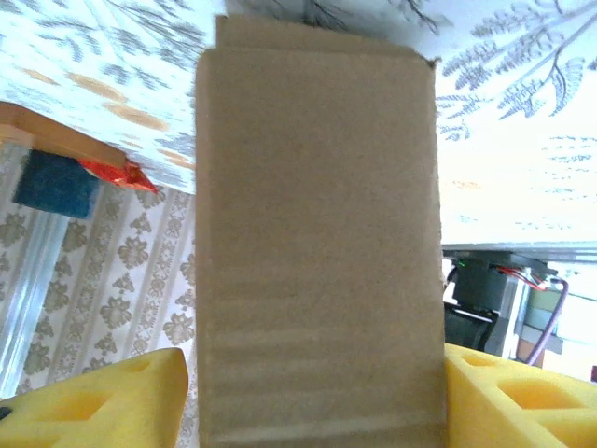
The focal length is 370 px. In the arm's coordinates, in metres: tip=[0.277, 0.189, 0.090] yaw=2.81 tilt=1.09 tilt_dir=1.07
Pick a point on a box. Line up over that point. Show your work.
Box: at (317, 243)
Spot straight below the gripper: (393, 63)
Offset right in the image ≈ -0.007 m
Offset up in the image ≈ 0.020 m, ignoring height (the point only appears below the landing spot because of the viewpoint)
Image right, in the arm's axes = (cos(yaw), sin(yaw)) = (cos(2.81), sin(2.81)) = (-0.946, 0.326)
Image up, in the arm's axes = (-sin(yaw), cos(yaw)) = (-0.326, -0.946)
Move = offset right * image right + offset up * image up = -0.007 * (-0.946, 0.326) + 0.020 * (-0.326, -0.946) = (0.000, -0.021) m
Target = tip + move = (0.277, 0.189) + (0.000, -0.021) = (0.277, 0.168) m
Distance to move = sqrt(0.000^2 + (-0.021)^2) = 0.021 m
Lined up to begin with (within 0.02 m)? 0.021 >= 0.02, so no
